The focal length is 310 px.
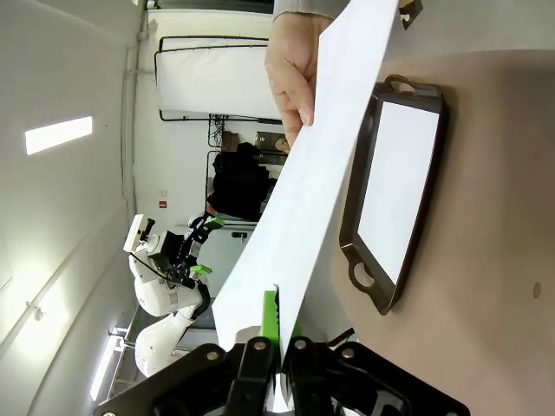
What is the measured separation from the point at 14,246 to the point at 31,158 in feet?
2.208

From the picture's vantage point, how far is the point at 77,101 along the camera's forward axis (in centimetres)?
239.8

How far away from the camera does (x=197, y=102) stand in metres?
3.669

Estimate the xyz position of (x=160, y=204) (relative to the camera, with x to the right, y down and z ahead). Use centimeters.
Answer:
(-176.4, -18.6, 440.6)

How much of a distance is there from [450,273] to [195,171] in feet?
13.710

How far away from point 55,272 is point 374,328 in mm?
2668

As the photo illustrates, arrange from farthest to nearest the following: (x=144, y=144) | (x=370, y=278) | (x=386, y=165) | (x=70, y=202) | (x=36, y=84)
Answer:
(x=144, y=144), (x=70, y=202), (x=36, y=84), (x=370, y=278), (x=386, y=165)

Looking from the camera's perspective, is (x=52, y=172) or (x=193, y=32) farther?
(x=193, y=32)

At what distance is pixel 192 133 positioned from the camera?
4035mm

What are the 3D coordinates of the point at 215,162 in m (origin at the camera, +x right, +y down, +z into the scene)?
(-0.870, -0.738, 4.105)

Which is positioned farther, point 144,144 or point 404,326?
point 144,144

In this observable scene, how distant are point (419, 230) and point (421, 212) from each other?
0.116 feet

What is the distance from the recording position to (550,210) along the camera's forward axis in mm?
223

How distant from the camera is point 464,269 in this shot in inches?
13.97

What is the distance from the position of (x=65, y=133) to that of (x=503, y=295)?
9.840 feet

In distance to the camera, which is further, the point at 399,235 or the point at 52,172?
the point at 52,172

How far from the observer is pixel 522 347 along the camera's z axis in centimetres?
23.7

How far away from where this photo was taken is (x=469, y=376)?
1.015 feet

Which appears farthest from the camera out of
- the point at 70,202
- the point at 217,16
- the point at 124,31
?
the point at 217,16

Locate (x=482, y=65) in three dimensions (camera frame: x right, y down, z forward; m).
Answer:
(0.258, -0.194, 0.307)

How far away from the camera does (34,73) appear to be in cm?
161.4

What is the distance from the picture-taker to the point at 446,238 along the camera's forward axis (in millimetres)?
398

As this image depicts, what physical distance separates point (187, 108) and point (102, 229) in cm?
181.5
